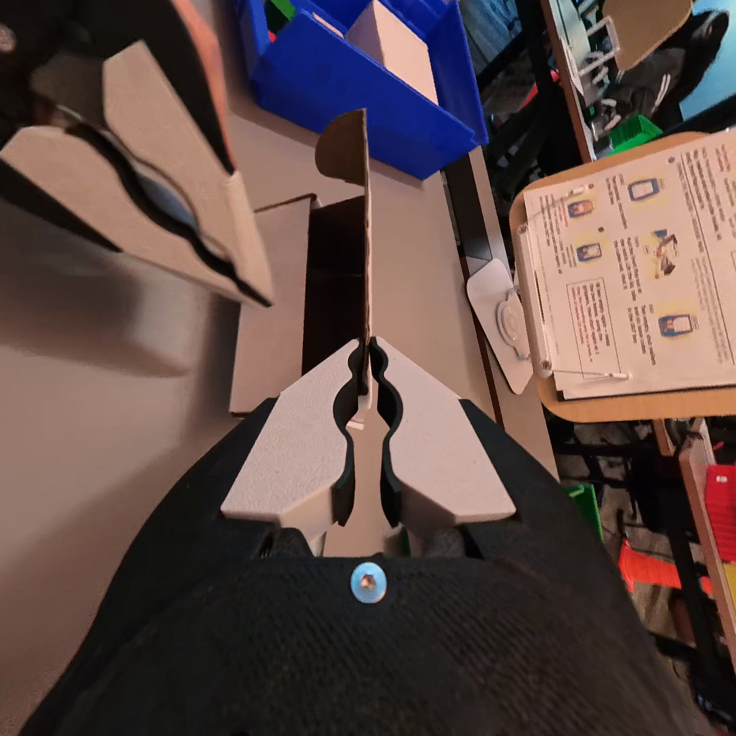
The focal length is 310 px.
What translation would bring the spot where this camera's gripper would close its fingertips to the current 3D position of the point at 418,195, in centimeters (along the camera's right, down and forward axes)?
(7.7, -24.7, 31.7)

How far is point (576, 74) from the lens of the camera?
4.641 feet

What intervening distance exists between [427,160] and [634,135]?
1663mm

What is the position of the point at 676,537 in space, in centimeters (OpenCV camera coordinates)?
(136.0, 74.8, 136.2)

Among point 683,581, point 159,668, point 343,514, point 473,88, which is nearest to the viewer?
point 159,668

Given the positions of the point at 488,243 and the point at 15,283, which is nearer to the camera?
the point at 15,283

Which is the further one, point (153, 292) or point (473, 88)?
point (473, 88)

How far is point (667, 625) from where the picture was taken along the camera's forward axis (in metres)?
3.120

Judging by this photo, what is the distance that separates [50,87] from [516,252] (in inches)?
18.41

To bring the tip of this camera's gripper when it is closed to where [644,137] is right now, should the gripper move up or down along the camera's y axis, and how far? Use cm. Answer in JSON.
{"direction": "up", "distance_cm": 104.4}

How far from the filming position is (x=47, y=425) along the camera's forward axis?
185mm

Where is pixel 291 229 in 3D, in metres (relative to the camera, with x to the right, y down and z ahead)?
(-0.048, -0.088, 0.195)

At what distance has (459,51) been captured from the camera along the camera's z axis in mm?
427

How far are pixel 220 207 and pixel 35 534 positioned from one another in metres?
0.209

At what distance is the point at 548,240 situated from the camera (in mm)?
423

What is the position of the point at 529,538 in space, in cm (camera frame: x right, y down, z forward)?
(3.1, 3.3, 6.0)

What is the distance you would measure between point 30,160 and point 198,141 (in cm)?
5.5

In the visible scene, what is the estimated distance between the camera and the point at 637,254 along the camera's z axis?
0.383 metres

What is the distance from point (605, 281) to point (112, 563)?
0.555 metres

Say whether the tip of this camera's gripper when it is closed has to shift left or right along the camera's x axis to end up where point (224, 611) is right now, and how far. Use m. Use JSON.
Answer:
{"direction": "left", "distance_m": 0.021}

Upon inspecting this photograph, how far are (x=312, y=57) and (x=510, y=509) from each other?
37.2 cm

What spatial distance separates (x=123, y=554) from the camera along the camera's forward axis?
195 mm

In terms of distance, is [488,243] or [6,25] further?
[488,243]

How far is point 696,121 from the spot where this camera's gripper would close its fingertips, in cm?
84.1

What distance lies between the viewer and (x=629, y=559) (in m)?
2.578

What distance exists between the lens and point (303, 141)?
347 mm

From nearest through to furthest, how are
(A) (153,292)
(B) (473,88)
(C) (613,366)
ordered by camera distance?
(A) (153,292) → (C) (613,366) → (B) (473,88)
